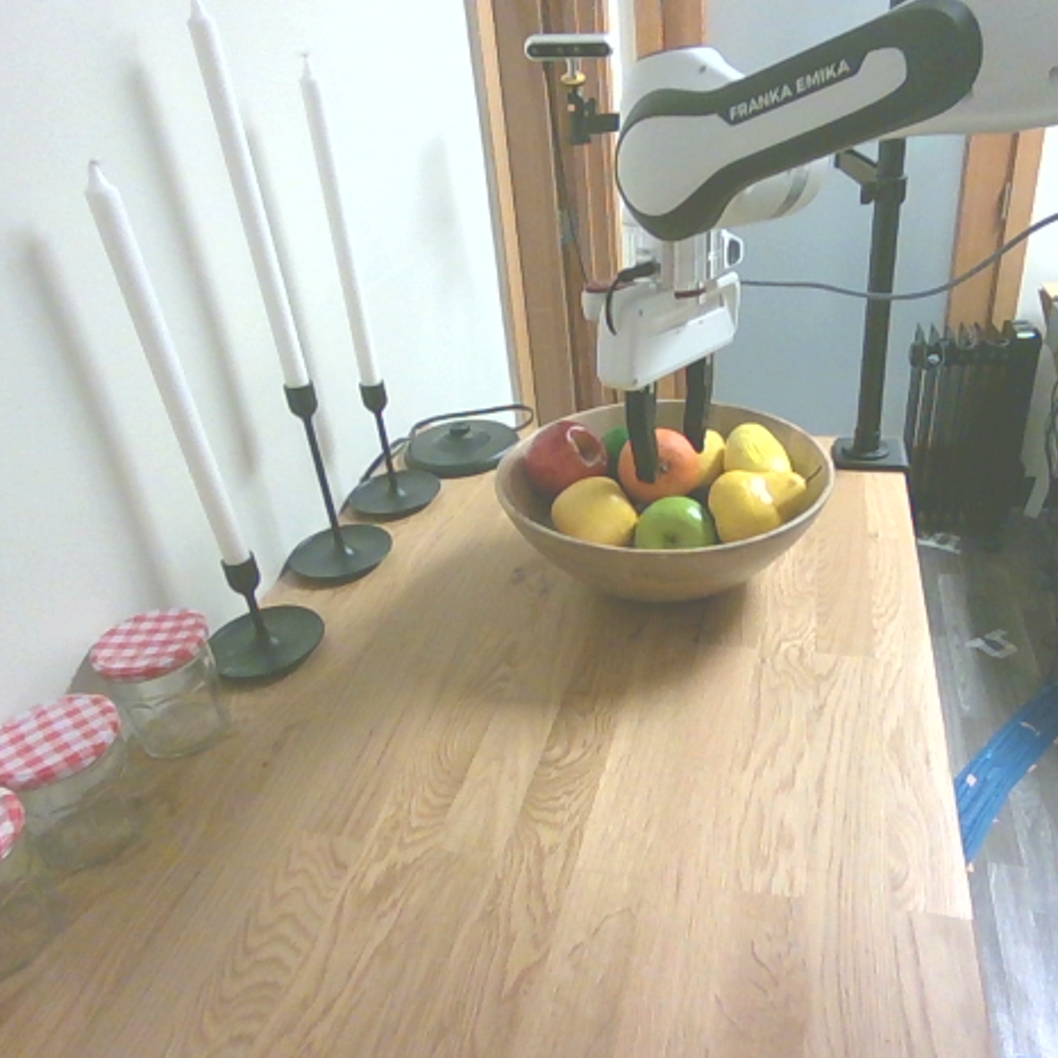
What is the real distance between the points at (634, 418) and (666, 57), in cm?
28.7
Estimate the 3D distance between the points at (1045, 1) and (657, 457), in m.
0.444
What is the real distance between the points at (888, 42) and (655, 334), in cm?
29.8
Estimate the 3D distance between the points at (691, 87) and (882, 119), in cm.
21.7
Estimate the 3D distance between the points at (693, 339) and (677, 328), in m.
0.033
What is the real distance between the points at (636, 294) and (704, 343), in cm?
12.3
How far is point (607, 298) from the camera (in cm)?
70.8
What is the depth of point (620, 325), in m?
0.719
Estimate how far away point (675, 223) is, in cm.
61.5
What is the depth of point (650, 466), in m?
0.814
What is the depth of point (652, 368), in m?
0.756
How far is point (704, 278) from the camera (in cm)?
75.3
